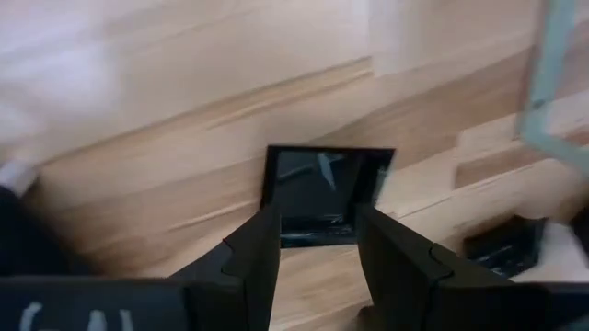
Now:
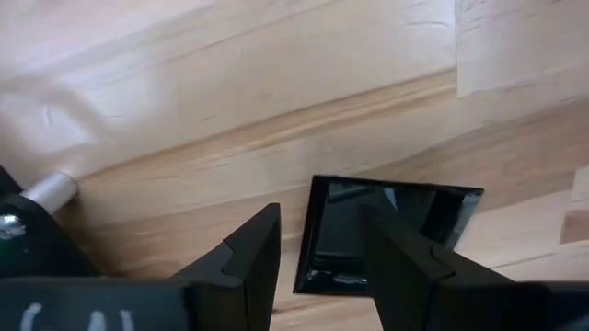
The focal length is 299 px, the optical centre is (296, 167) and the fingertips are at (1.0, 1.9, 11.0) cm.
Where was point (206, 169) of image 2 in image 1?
[169, 148]
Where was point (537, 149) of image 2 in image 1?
[432, 117]
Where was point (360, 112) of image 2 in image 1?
[298, 93]
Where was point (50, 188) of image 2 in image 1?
[14, 175]
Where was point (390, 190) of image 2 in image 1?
[325, 159]
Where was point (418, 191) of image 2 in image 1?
[348, 155]
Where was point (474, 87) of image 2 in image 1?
[386, 71]
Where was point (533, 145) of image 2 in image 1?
[429, 115]
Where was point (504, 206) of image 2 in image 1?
[413, 163]
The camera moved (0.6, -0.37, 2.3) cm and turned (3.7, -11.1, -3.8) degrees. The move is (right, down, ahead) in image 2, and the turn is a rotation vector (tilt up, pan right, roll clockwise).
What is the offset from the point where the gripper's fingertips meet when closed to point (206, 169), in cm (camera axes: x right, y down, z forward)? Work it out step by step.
Same point in image 1: (169, 148)
Lens distortion: small
Corrected for the turn = (169, 148) rotated by (-3.7, 11.1, 3.8) degrees = (234, 162)
Shift in x = 234 - 206 = 28 px
Pixels from centre = 234 - 296 = -62 px
Depth = (focal length × move right - pixels from centre × move ahead) / shift = (299 × 0.6 - (-62) × 2.3) / 28 = (179.4 - (-142.6)) / 28 = 322 / 28 = 11.5 cm
Right of the camera = (x - centre x) × depth / focal length = (206 - 296) × 11.5 / 299 = -3.5 cm
Down from the camera = (y - centre y) × depth / focal length = (169 - 167) × 11.5 / 299 = 0.1 cm
Offset = (right, down, depth) - fingertips = (-3.5, 0.1, 11.5) - (1.0, 1.9, 11.0) = (-4.5, -1.8, 0.5) cm
Between the fingers? maybe
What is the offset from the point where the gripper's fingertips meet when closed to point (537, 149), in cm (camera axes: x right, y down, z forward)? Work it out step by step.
Same point in image 1: (432, 117)
Lens distortion: small
Corrected for the turn = (432, 117) rotated by (-3.7, 11.1, 3.8) degrees = (511, 144)
Shift in x = 511 - 537 = -26 px
Pixels from centre = 511 - 296 = 215 px
Depth = (focal length × move right - pixels from centre × move ahead) / shift = (299 × 0.6 - 215 × 2.3) / (-26) = (179.4 - 494.5) / (-26) = -315.1 / (-26) = 12.1 cm
Right of the camera ≈ 9.9 cm
Down from the camera ≈ -0.8 cm
Offset = (right, down, depth) - fingertips = (9.9, -0.8, 12.1) - (1.0, 1.9, 11.0) = (8.9, -2.7, 1.1) cm
Between the fingers? no
